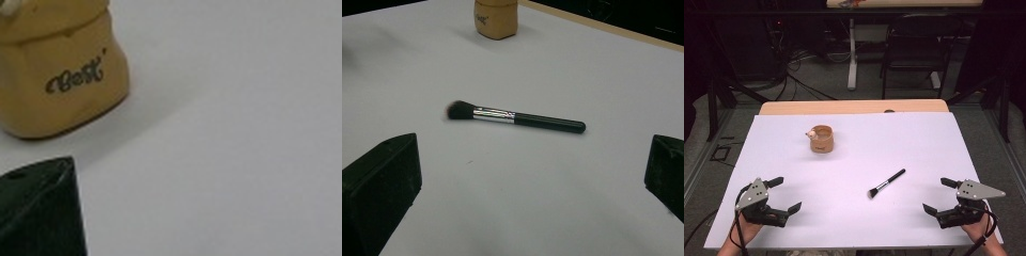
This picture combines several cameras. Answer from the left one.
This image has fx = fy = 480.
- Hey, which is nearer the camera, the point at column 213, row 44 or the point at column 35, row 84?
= point at column 35, row 84
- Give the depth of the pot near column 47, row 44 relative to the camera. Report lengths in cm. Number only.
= 26.0
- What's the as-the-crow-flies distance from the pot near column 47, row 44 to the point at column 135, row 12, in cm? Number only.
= 16.3
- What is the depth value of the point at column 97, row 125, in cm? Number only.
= 28.9
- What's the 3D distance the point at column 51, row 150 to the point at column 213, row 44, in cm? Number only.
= 14.0
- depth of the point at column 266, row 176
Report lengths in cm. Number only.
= 23.5
